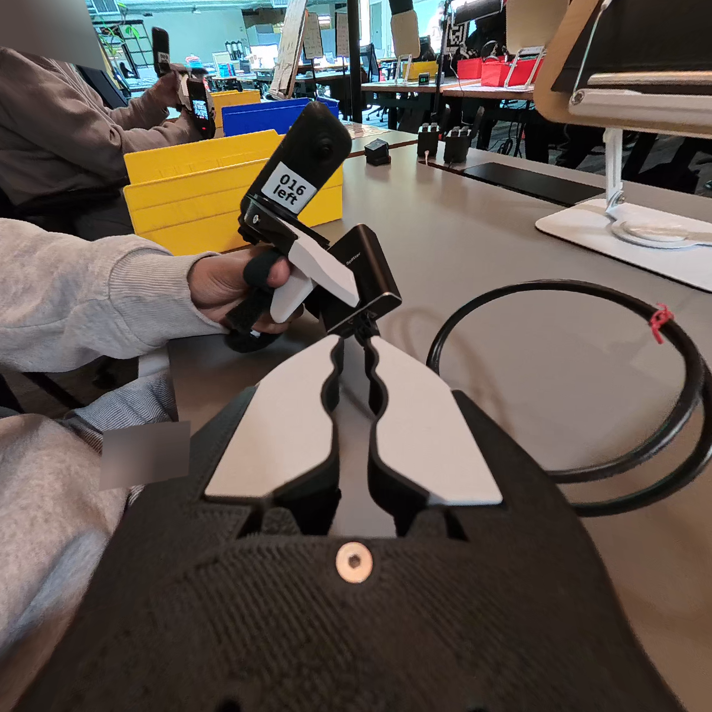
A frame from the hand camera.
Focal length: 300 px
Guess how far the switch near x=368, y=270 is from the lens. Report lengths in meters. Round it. 0.18
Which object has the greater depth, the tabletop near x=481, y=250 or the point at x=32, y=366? tabletop near x=481, y=250
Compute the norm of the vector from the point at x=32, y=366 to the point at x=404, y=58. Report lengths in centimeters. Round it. 308
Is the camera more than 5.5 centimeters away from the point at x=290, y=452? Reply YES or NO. YES
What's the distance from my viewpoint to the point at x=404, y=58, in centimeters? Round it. 226
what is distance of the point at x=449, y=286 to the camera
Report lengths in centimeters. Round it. 33
